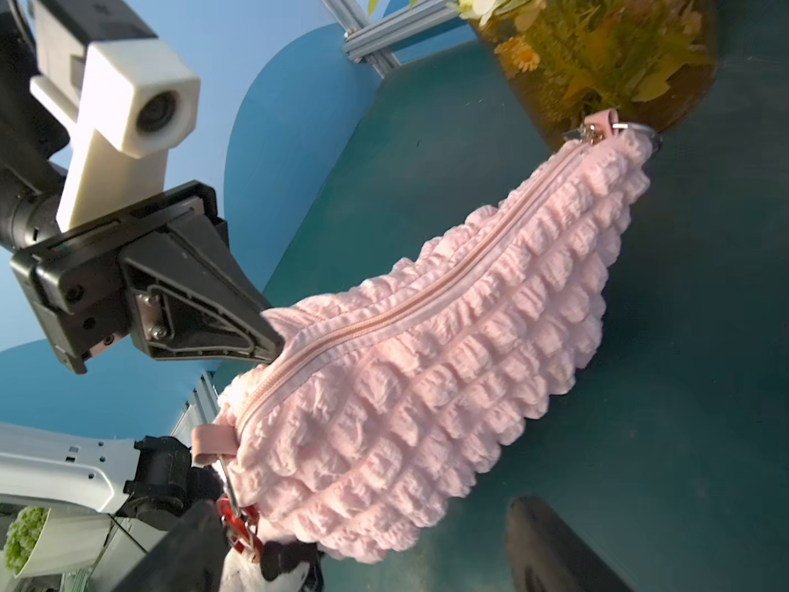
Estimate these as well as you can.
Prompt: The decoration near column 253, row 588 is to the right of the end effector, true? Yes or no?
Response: no

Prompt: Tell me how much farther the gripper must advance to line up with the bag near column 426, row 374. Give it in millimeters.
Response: 98 mm

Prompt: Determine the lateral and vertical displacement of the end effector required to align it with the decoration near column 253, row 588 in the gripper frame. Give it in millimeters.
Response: left by 61 mm, then down by 146 mm

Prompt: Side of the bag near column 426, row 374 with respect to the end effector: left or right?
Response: right

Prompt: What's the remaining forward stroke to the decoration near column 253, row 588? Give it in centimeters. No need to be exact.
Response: 7 cm

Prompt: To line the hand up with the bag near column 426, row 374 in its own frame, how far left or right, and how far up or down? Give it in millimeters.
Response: right by 36 mm, then down by 25 mm

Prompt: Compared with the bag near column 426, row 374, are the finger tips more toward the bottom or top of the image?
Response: bottom

